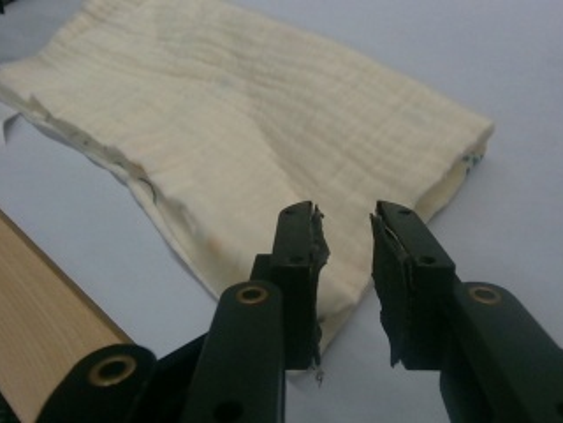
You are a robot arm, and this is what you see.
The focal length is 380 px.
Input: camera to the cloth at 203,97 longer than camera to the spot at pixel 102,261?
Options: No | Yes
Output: Yes
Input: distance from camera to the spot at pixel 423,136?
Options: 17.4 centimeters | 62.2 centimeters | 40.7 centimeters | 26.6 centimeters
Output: 17.4 centimeters
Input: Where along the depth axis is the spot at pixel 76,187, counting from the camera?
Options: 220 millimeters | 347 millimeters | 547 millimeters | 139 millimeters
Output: 220 millimeters
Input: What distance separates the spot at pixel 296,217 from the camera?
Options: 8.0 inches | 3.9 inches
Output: 3.9 inches
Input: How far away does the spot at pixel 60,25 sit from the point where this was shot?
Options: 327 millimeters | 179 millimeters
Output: 327 millimeters
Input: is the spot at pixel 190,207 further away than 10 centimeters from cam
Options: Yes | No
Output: Yes
